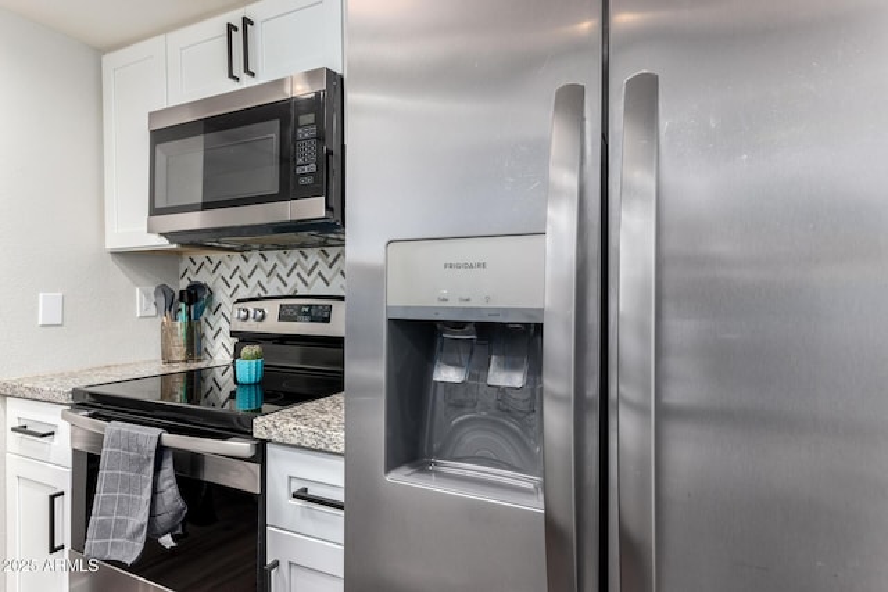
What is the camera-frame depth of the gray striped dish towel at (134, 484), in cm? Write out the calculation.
Opposite edges: (131, 423), (131, 565)
Actual span across the view ≈ 35.5 cm
Apparent span = 565 - 423 = 142 px
Focal length ≈ 480 px
Depth = focal length × actual span / apparent span = 480 × 35.5 / 142 = 120.0 cm
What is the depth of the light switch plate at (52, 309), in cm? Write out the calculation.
Opposite edges: (50, 292), (50, 327)
Actual span across the view ≈ 12.6 cm
Apparent span = 327 - 292 = 35 px
Depth = focal length × actual span / apparent span = 480 × 12.6 / 35 = 172.8 cm
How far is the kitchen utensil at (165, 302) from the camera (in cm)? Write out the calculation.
Opposite edges: (165, 283), (165, 317)
Actual span across the view ≈ 14.8 cm
Apparent span = 317 - 283 = 34 px
Depth = focal length × actual span / apparent span = 480 × 14.8 / 34 = 208.9 cm
